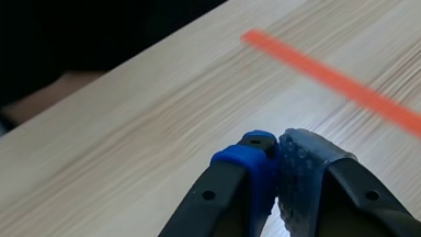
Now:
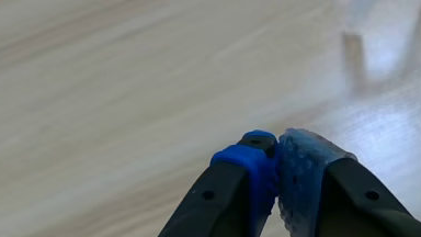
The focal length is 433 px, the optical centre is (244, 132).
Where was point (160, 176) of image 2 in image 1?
out of view
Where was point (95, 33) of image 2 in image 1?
out of view
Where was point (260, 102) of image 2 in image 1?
out of view
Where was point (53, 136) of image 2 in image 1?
out of view
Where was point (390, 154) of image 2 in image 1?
out of view
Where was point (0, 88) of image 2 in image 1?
out of view
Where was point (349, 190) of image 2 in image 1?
on the gripper
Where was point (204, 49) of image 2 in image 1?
out of view
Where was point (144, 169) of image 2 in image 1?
out of view
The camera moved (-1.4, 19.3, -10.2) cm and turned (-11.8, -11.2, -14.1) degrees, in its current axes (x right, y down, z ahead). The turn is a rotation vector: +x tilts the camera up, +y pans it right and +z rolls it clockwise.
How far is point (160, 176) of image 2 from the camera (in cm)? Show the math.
In image 1: out of view, so can't triangulate
Estimated depth ~ 27.6 cm
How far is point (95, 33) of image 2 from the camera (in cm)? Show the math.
In image 1: out of view, so can't triangulate
Estimated depth ~ 36.2 cm
